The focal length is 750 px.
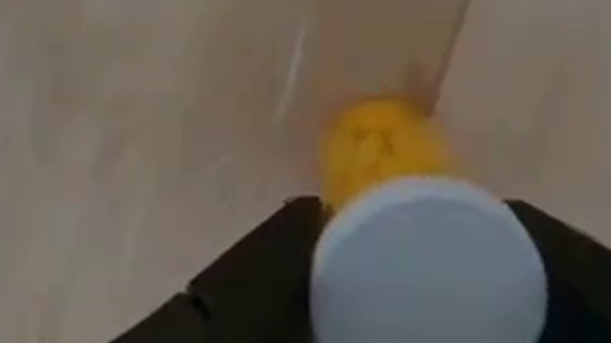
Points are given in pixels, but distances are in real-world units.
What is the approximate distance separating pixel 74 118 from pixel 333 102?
0.163ft

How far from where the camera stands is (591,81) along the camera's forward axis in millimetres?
148

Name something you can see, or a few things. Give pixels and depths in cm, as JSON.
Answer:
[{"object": "white-capped amber bottle", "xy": [430, 291], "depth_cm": 8.0}]

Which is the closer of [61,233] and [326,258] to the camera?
[326,258]

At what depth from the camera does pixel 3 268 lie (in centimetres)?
15.3

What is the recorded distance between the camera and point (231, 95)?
0.145 metres

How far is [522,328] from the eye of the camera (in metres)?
0.082

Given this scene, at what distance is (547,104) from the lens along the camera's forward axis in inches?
5.88

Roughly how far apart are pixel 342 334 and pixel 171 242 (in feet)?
0.257

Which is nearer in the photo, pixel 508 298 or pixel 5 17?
pixel 508 298

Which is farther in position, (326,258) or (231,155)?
(231,155)

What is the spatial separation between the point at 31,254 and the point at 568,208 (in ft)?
0.361

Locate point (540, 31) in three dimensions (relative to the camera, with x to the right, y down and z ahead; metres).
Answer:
(0.047, -0.028, 0.145)

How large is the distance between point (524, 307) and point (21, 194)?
0.104 m

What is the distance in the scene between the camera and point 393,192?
0.079 metres

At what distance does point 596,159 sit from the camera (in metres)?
0.154

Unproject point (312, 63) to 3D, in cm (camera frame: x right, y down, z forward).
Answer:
(0.1, -2.1, 14.4)

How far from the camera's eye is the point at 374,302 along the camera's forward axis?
0.081m
